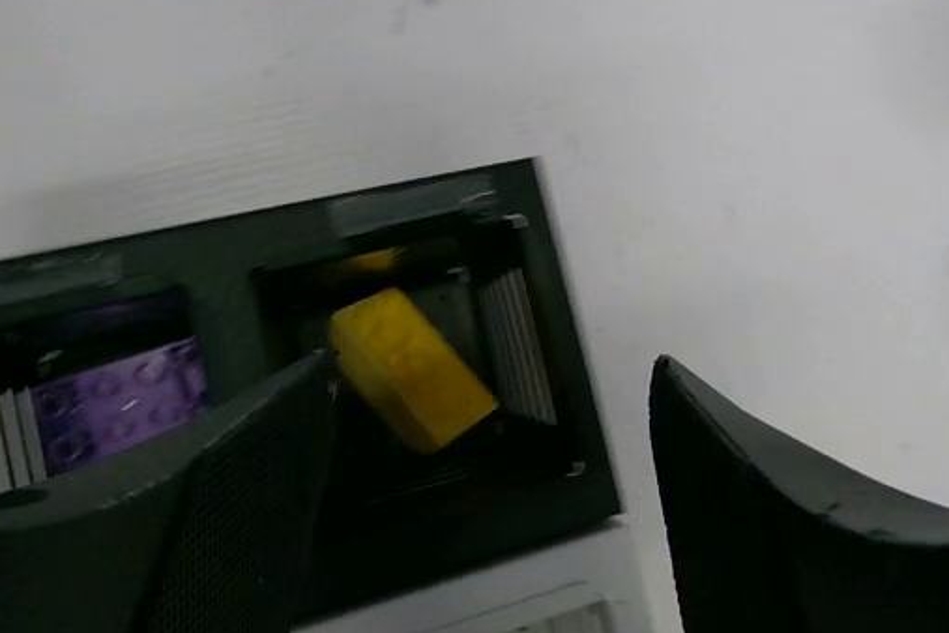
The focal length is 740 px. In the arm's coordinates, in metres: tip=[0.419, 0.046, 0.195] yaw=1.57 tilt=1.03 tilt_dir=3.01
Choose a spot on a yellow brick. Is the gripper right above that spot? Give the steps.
Yellow brick: pixel (395, 358)
Going straight down, the gripper lands at: (445, 372)
Gap right in the image: about -0.016 m
Gap up in the image: about 0.005 m
Image right, in the arm's axes = (cos(yaw), sin(yaw)) = (cos(1.57), sin(1.57)) = (0.001, 1.000)
Image up, in the arm's axes = (-sin(yaw), cos(yaw)) = (-1.000, 0.001)
Move = gap right * image right + gap up * image up = -0.016 * (0.001, 1.000) + 0.005 * (-1.000, 0.001) = (-0.005, -0.016) m
New position = tip + move = (0.419, 0.046) + (-0.005, -0.016) = (0.414, 0.030) m
Length of the move = sqrt((-0.005)^2 + (-0.016)^2) = 0.017 m
Lined up (within 0.02 m)? 0.017 < 0.02, so yes
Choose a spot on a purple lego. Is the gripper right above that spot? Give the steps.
Purple lego: pixel (100, 411)
Going straight down, the gripper lands at: (445, 372)
Gap right in the image: about -0.119 m
Gap up in the image: about -0.015 m
Image right, in the arm's axes = (cos(yaw), sin(yaw)) = (cos(1.57), sin(1.57)) = (0.001, 1.000)
Image up, in the arm's axes = (-sin(yaw), cos(yaw)) = (-1.000, 0.001)
Move = gap right * image right + gap up * image up = -0.119 * (0.001, 1.000) + (-0.015) * (-1.000, 0.001) = (0.015, -0.119) m
New position = tip + move = (0.419, 0.046) + (0.015, -0.119) = (0.434, -0.073) m
Length of the move = sqrt(0.015^2 + (-0.119)^2) = 0.120 m
Lined up (within 0.02 m)? 0.120 >= 0.02, so no
